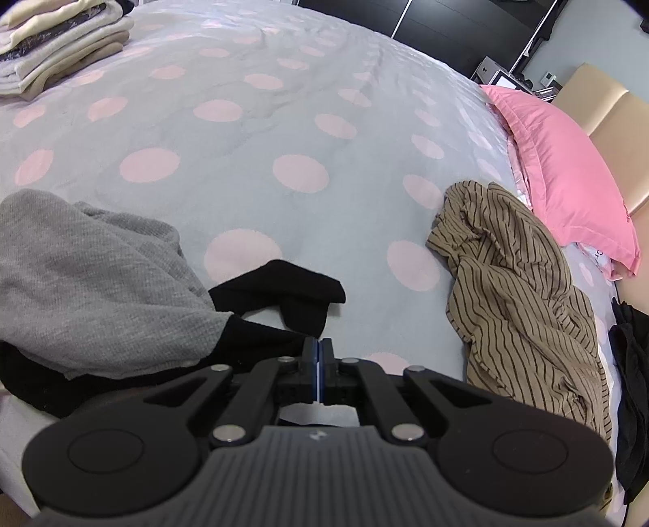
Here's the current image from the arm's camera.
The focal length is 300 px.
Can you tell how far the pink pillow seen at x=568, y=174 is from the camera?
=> Depth: 532 millimeters.
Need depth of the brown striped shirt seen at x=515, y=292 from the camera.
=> 309 millimeters or so.
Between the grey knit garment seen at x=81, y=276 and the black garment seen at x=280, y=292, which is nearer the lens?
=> The grey knit garment sits closer.
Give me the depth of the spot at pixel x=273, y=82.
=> That's 480 millimeters.
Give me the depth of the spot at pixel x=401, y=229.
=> It's roughly 364 millimeters from the lens.
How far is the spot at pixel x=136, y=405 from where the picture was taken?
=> 58 millimeters or so.
